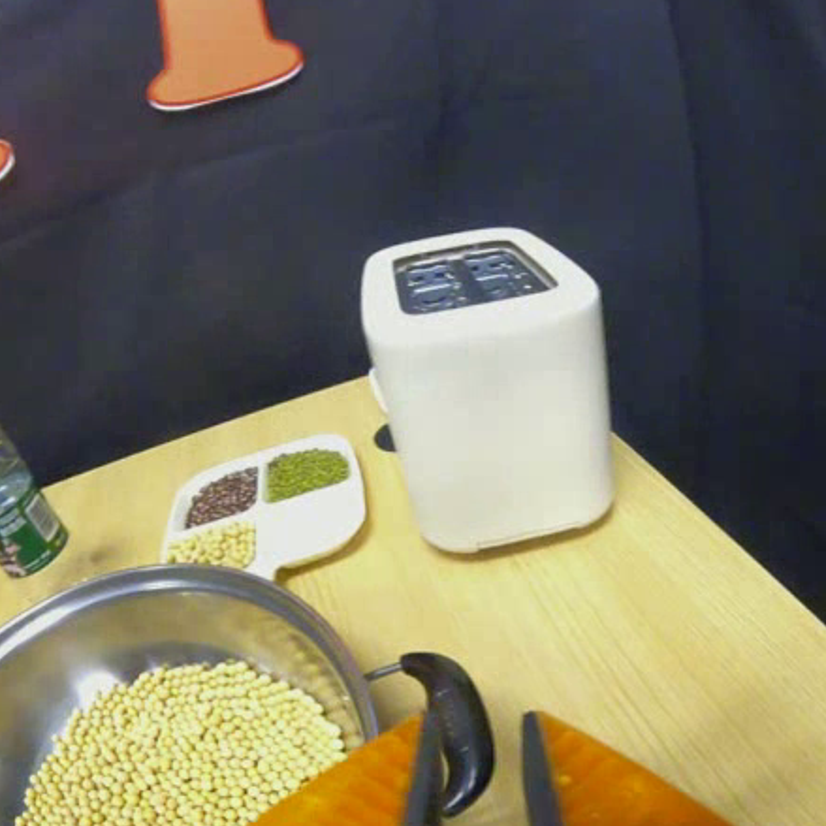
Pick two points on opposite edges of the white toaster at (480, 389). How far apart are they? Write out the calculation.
Actual size ≈ 11.6 cm
Opposite edges: (380, 404), (605, 371)
Size in pixels = √((605 - 380)² + (404 - 371)²) = 227 px
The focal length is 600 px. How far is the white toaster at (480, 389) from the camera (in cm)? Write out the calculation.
Depth = focal length · actual size / size in pixels = 600 · 11.6 / 227 = 30.7 cm
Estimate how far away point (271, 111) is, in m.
0.522
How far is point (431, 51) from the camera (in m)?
0.545
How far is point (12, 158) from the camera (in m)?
0.416
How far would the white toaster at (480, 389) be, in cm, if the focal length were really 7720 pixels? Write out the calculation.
Depth = focal length · actual size / size in pixels = 7720 · 11.6 / 227 = 394.5 cm
